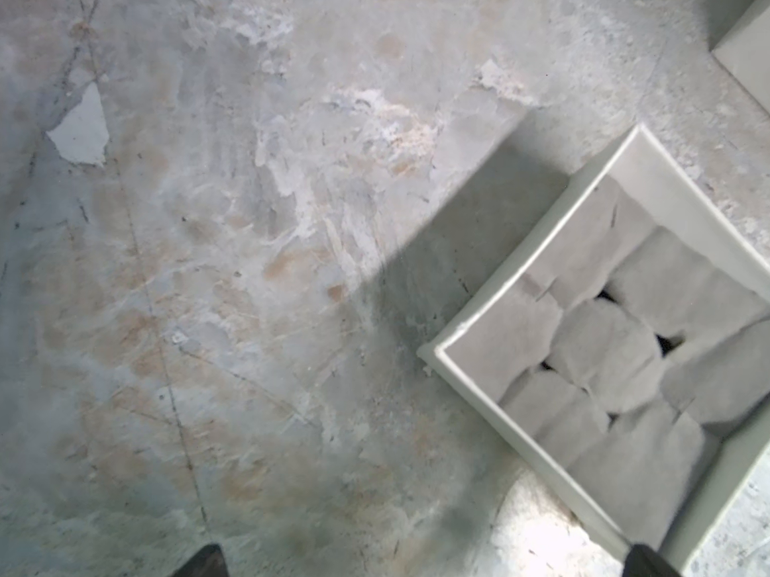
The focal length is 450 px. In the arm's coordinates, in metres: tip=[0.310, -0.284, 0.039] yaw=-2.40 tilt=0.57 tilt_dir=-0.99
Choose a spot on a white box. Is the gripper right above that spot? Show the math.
White box: pixel (633, 159)
Going straight down, the gripper lands at: (413, 509)
Offset right in the image ≈ 0.052 m
Offset up in the image ≈ 0.085 m
Image right, in the arm's axes = (cos(yaw), sin(yaw)) = (cos(-2.40), sin(-2.40)) = (-0.737, -0.675)
Image up, in the arm's axes = (-sin(yaw), cos(yaw)) = (0.675, -0.737)
Move = offset right × image right + offset up × image up = 0.052 × (-0.737, -0.675) + 0.085 × (0.675, -0.737) = (0.019, -0.098) m
Goal = tip + move = (0.310, -0.284) + (0.019, -0.098) = (0.329, -0.382) m
Distance to move = √(0.019² + (-0.098)²) = 0.100 m
Lined up (within 0.02 m)? 0.100 ≥ 0.02, so no
